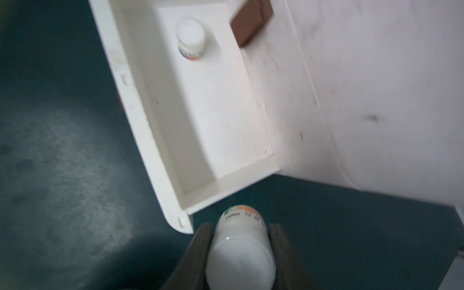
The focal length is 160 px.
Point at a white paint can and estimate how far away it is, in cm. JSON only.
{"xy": [240, 266], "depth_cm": 7.0}
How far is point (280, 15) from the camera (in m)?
0.12
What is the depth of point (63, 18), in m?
0.20
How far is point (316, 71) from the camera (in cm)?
11.3
